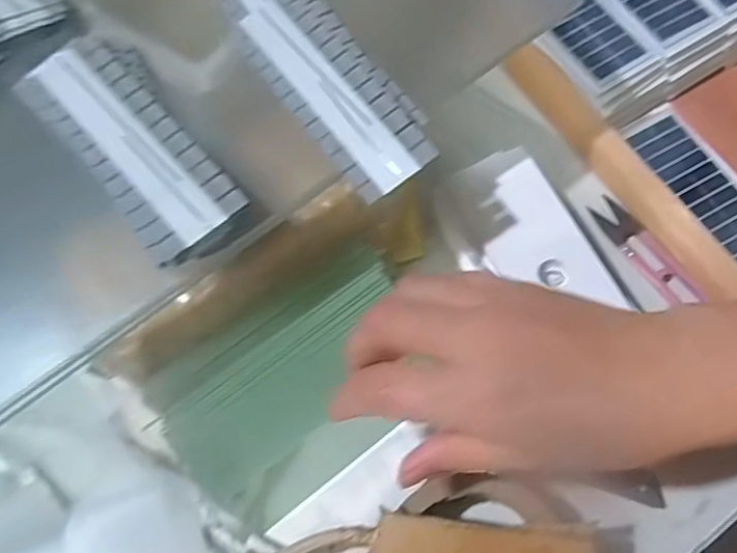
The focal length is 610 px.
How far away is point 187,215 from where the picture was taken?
0.900ft

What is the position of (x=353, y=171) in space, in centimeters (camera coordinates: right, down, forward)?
(-0.4, -4.5, 28.0)

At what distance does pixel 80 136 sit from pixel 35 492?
7.16 inches

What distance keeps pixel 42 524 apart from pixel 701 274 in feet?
1.23

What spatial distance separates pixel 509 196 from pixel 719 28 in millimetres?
201

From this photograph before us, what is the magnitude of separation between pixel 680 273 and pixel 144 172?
0.29 m

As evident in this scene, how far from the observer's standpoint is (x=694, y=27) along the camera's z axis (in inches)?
15.38

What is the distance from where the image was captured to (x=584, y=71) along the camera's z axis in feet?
1.27

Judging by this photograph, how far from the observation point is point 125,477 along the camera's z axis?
0.33 meters

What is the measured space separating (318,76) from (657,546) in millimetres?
292

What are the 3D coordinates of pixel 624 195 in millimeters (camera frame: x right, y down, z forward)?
(165, -50, 376)

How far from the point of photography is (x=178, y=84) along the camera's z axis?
0.33 metres

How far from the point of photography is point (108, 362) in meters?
0.31

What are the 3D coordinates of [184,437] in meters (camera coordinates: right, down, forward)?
(-0.088, 0.081, 0.311)

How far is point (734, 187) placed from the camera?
37.1 centimetres

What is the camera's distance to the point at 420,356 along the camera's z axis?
9.16 inches

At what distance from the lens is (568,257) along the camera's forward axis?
1.059ft

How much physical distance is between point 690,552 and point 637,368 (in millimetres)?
150
